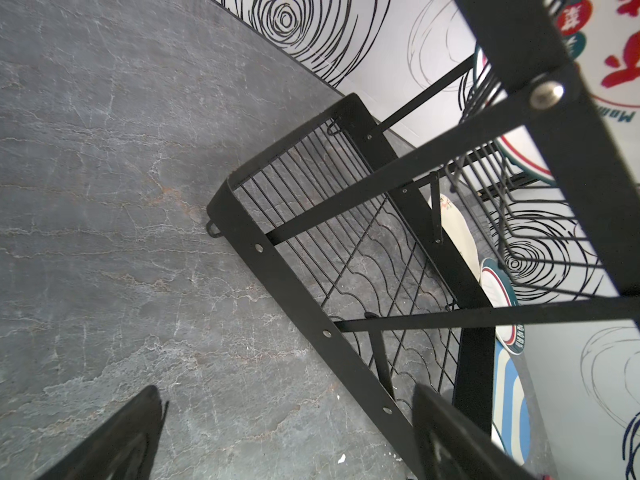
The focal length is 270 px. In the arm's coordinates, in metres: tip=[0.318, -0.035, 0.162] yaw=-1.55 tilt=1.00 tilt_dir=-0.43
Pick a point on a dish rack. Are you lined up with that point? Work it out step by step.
Dish rack: at (321, 212)
Going straight down, the gripper lands at: (174, 380)
Error right in the picture ~ 0.043 m
Error up in the picture ~ 0.094 m
Picture right, in the arm's axes = (cos(yaw), sin(yaw)) = (cos(-1.55), sin(-1.55)) = (0.021, -1.000)
Picture up, in the arm's axes = (-sin(yaw), cos(yaw)) = (1.000, 0.021)
Move = error right * picture right + error up * picture up = 0.043 * (0.021, -1.000) + 0.094 * (1.000, 0.021) = (0.095, -0.041) m
Goal = tip + move = (0.318, -0.035) + (0.095, -0.041) = (0.413, -0.076) m
Length of the move = sqrt(0.095**2 + (-0.041)**2) = 0.103 m
Lined up (within 0.02 m)? 0.103 >= 0.02, so no
